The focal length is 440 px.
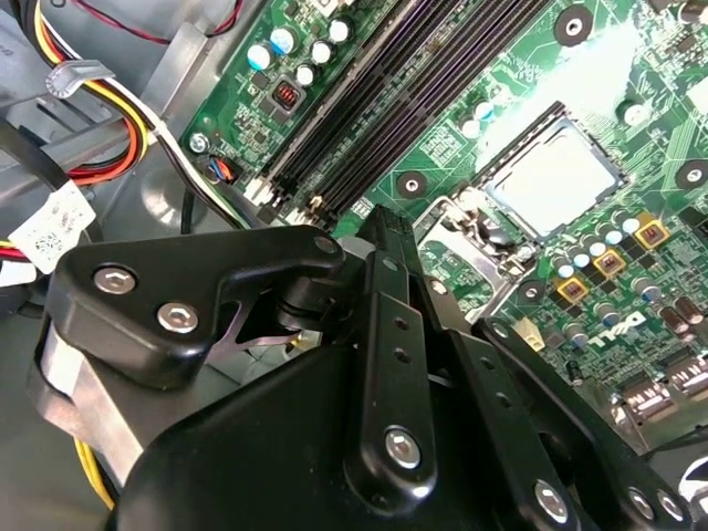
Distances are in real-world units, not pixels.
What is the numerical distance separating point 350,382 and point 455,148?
0.12 m

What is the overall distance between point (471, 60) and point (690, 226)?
0.373 feet

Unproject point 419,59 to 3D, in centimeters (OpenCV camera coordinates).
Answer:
(2.3, -7.0, 15.0)

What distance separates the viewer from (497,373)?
9.2cm

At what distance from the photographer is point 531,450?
0.07 meters

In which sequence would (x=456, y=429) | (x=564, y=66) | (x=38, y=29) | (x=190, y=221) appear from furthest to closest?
(x=190, y=221)
(x=564, y=66)
(x=38, y=29)
(x=456, y=429)

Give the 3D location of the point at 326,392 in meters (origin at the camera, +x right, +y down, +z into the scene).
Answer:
(-0.005, 0.022, 0.076)

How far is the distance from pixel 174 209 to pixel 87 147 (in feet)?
0.23

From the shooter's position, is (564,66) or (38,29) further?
(564,66)

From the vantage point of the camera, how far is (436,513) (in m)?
0.06

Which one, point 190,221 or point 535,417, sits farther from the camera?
point 190,221

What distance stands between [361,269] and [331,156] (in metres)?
0.07

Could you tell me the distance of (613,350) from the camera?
8.37 inches

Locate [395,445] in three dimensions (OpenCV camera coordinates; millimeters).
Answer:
(6, 27, 64)

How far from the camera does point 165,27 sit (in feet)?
0.54

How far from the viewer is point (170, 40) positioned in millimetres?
166

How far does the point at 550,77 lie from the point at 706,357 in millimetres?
157

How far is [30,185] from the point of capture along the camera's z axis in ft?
0.36

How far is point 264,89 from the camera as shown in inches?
6.32

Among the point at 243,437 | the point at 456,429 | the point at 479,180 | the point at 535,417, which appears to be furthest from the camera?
the point at 479,180

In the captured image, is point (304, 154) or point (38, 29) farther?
point (304, 154)

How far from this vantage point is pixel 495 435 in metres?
0.07

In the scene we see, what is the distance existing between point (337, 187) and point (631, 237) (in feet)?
0.40
